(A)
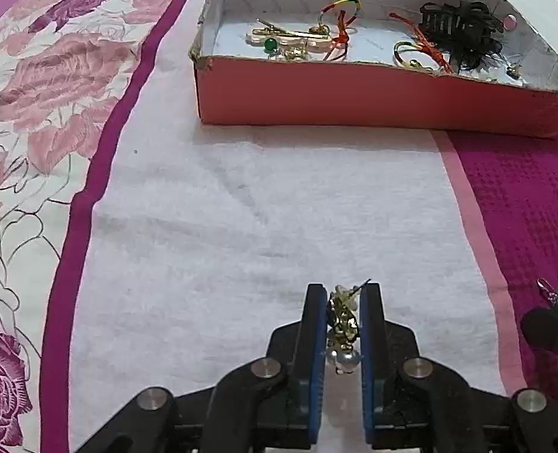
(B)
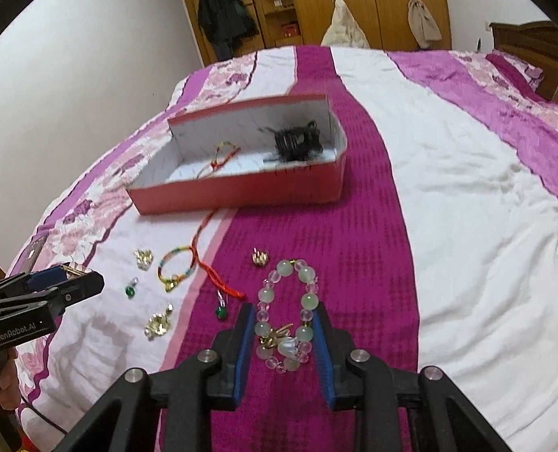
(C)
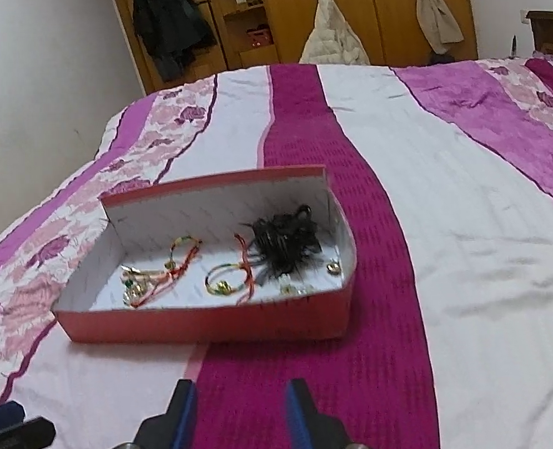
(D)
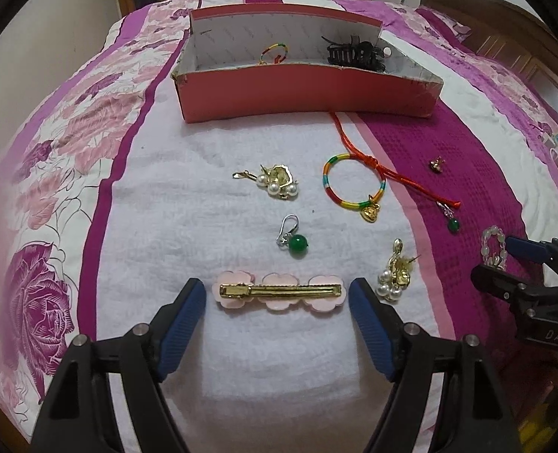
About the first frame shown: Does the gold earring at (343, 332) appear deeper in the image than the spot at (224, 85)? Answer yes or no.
no
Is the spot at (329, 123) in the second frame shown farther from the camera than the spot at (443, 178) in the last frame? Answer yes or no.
yes
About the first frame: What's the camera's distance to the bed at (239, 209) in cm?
18 centimeters
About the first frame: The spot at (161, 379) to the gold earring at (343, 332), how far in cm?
8 centimeters
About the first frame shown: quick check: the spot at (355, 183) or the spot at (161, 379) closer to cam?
the spot at (161, 379)
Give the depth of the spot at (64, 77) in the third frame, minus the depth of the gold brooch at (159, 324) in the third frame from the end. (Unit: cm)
180 centimeters
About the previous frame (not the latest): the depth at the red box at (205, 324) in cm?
25 centimeters
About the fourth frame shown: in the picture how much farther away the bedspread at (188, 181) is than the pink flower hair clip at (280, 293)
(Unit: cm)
3 centimeters
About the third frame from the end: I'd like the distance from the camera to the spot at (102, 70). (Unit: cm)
133 centimeters
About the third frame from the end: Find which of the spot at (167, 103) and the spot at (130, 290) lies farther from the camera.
the spot at (167, 103)
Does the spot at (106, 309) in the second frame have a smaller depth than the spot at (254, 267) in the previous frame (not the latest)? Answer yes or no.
yes
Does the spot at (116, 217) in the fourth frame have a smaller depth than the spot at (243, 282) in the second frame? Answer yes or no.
yes
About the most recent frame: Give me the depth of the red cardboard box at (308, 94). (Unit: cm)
17 centimeters
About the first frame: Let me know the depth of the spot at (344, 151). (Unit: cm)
20 centimeters
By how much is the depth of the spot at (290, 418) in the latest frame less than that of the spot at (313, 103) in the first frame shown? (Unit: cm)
12 centimeters
